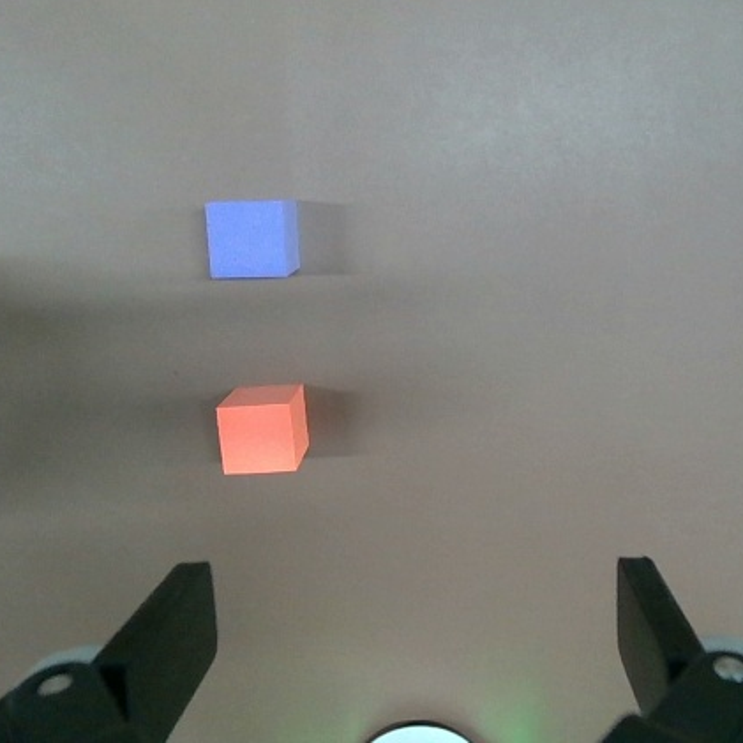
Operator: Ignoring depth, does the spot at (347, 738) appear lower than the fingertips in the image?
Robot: Yes.
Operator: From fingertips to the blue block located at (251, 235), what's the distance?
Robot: Roughly 42.5 centimeters.
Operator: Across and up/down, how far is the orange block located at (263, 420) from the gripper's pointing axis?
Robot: Left: 15.0 centimeters, down: 6.9 centimeters.
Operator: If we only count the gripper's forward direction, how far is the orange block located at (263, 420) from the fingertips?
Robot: Roughly 40.2 centimeters.
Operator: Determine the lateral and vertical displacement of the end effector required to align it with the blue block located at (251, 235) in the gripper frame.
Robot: Left: 15.1 centimeters, up: 8.4 centimeters.
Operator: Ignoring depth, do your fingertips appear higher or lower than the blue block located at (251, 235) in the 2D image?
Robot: Lower.
